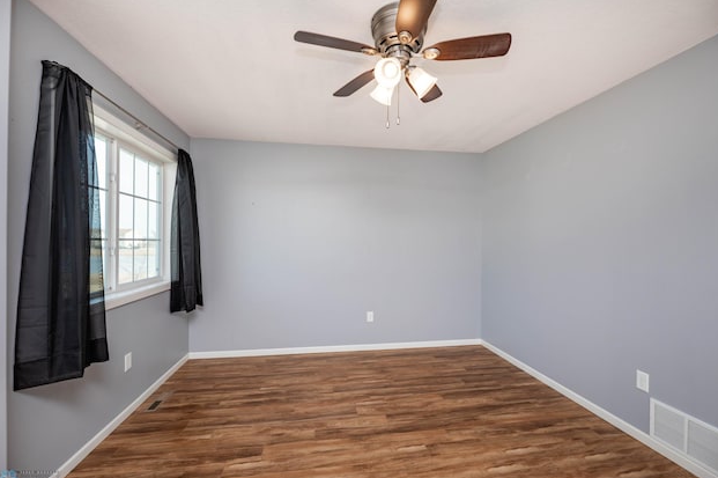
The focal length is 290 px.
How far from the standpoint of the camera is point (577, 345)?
240 cm

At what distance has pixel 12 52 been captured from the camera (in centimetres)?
135

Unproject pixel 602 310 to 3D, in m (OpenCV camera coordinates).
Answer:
(1.86, 0.55, 2.20)

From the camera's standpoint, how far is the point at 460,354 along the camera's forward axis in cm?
337

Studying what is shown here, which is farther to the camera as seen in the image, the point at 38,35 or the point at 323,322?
the point at 323,322

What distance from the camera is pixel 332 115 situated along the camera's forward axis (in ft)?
8.60

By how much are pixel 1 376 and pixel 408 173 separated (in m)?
3.48

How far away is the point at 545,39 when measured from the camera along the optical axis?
1.61 m

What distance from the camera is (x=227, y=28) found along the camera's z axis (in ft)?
5.16

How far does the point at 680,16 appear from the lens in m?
1.45

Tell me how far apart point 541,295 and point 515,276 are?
394 mm

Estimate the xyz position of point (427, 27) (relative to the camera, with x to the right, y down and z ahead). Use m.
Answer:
(0.35, -1.08, 1.51)

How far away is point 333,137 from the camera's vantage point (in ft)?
10.5

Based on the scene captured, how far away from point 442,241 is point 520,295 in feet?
3.48

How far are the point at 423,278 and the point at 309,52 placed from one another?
270 centimetres

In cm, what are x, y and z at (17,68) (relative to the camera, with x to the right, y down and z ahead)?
(-155, -77, 137)

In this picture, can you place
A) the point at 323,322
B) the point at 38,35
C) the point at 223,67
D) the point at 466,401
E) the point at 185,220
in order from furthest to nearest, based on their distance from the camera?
the point at 323,322
the point at 185,220
the point at 466,401
the point at 223,67
the point at 38,35

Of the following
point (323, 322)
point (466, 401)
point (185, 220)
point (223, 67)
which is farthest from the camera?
point (323, 322)

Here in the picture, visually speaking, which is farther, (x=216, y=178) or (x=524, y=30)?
(x=216, y=178)

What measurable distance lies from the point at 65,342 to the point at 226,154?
2.33m

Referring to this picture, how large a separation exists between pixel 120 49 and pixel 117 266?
4.73ft

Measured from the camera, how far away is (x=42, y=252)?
141cm

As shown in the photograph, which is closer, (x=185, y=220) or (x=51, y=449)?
(x=51, y=449)
